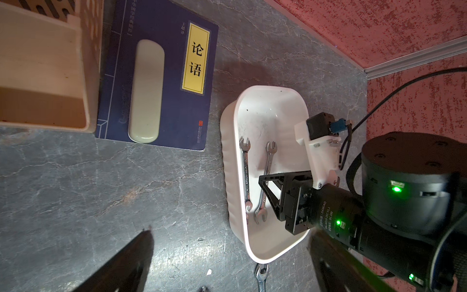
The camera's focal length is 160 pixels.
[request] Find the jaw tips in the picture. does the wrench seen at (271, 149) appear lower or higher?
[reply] Higher
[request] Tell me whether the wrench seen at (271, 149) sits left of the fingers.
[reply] Nope
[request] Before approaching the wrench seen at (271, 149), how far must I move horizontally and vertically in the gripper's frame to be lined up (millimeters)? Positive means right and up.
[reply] (81, -69)
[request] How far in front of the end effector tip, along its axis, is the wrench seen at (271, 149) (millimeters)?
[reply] 228
